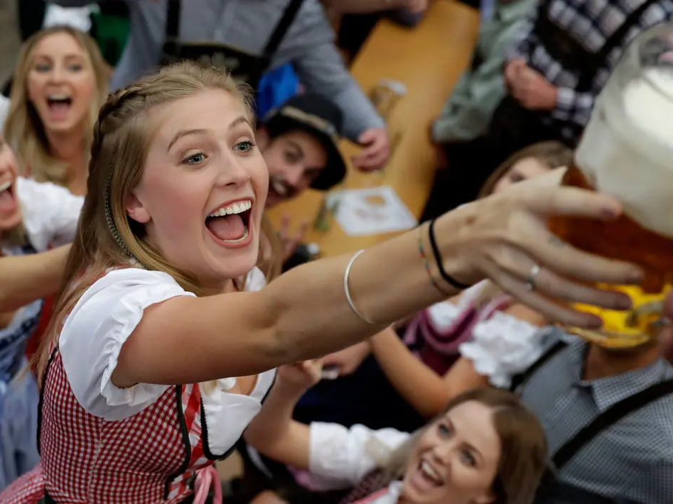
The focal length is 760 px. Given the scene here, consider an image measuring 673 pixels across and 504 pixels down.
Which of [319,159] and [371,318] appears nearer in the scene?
[371,318]

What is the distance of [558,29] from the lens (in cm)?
266

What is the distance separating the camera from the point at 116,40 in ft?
9.61

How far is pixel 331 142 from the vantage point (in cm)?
245

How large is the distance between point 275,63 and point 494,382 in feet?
4.47

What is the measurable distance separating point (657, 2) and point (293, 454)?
1797mm

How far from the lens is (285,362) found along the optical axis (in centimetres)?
80

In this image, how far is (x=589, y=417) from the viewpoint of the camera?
177 cm

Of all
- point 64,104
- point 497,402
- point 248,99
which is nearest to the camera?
point 248,99

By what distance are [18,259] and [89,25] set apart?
176 centimetres

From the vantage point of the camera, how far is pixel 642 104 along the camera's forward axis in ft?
2.28

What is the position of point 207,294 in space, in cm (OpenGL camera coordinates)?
(-20, -7, -117)

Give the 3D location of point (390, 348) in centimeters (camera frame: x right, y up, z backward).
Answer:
(15, -27, -209)

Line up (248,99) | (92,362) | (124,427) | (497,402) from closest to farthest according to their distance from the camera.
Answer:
(92,362), (124,427), (248,99), (497,402)

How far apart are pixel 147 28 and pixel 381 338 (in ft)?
4.12

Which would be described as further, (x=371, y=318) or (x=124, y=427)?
(x=124, y=427)

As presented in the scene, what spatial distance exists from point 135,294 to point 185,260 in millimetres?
209

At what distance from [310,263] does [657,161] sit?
345 mm

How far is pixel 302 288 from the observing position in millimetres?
772

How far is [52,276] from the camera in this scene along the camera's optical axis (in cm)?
141

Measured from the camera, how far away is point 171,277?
100cm

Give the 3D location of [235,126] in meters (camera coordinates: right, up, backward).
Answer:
(-0.15, 0.18, -1.09)

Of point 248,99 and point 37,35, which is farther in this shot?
point 37,35
